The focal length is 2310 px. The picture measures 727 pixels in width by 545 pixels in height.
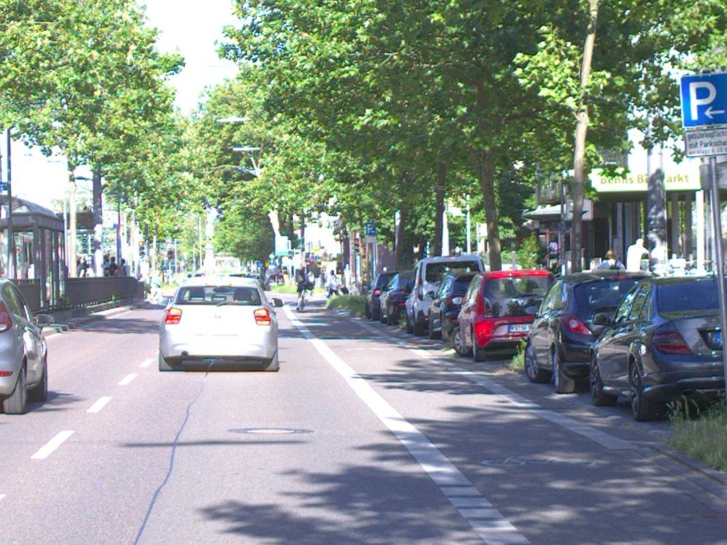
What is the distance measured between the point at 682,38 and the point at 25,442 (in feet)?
78.3

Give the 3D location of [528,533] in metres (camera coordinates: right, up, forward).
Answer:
(0.95, -1.49, 13.32)

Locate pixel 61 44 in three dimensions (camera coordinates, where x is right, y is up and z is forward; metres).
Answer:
(-5.91, 4.46, 45.24)

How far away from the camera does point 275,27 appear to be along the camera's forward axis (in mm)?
44800

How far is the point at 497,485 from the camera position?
1621cm

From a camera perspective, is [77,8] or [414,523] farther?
[77,8]

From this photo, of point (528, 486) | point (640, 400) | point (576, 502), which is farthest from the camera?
point (640, 400)

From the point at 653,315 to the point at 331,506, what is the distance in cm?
958

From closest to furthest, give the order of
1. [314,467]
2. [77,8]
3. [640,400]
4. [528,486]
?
[528,486] < [314,467] < [640,400] < [77,8]

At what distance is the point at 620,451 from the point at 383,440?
207 centimetres

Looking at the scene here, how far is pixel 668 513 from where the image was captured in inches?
579

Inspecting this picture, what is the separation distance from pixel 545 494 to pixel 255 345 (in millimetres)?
17656

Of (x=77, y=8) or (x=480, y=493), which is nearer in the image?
(x=480, y=493)

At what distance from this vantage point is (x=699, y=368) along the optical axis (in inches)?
868

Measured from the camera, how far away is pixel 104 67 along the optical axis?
1775 inches

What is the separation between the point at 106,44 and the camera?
149 ft

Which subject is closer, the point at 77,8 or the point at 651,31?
the point at 651,31

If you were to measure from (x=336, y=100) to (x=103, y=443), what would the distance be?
79.6 feet

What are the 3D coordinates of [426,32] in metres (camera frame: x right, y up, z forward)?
(1.09, 4.15, 40.43)

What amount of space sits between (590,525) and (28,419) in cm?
952

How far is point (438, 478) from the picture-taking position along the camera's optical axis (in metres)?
16.6

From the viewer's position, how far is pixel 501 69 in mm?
39574

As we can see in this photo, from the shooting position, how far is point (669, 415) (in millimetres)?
22799
